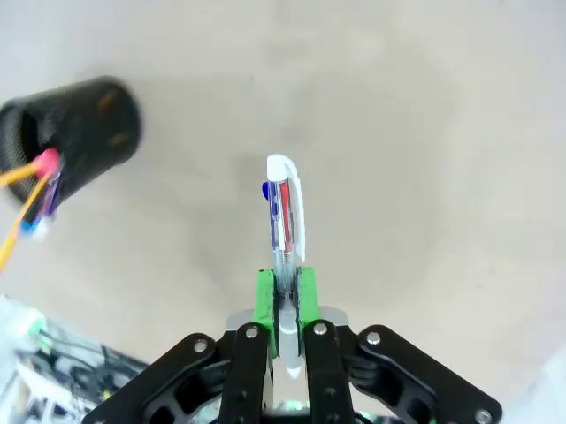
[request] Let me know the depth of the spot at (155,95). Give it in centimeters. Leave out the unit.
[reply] 22.0
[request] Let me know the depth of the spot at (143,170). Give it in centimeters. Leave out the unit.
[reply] 25.3
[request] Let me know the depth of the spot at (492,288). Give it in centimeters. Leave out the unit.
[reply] 27.0
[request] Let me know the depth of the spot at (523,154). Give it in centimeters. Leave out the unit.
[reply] 20.5
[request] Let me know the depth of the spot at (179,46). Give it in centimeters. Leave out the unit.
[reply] 20.0
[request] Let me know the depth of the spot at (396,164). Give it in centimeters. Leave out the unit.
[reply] 22.6
